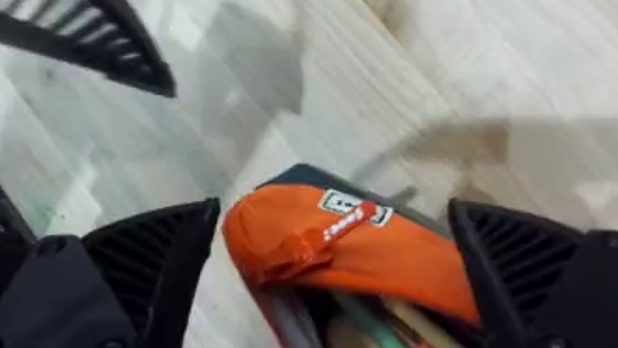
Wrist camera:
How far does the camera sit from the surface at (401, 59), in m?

Roughly 0.302 m from the viewpoint.

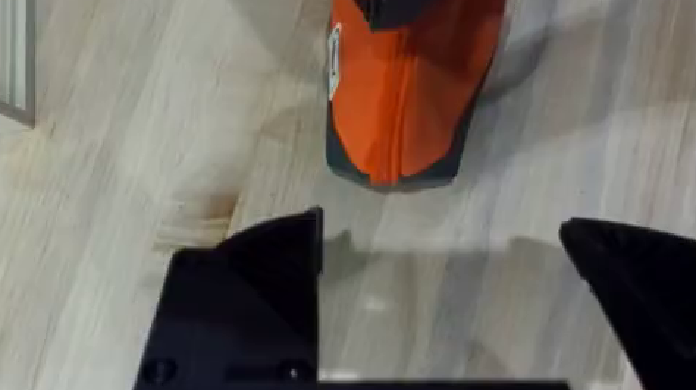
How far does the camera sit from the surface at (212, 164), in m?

Roughly 0.351 m from the viewpoint.

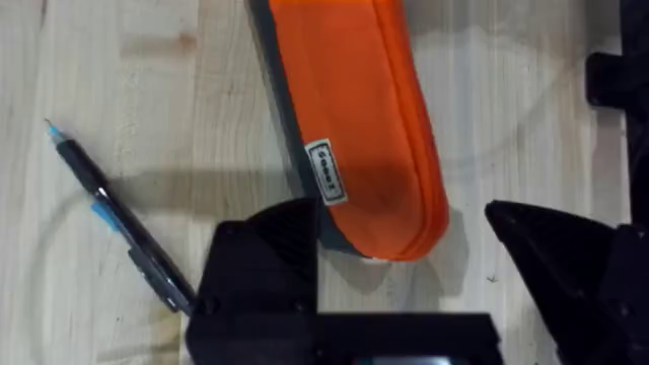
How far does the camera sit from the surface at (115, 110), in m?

Roughly 0.234 m from the viewpoint.

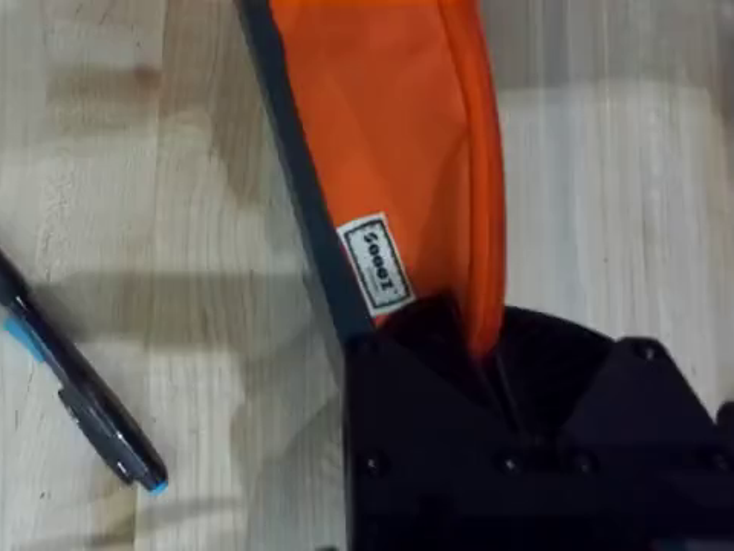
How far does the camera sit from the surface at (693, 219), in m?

Roughly 0.316 m from the viewpoint.

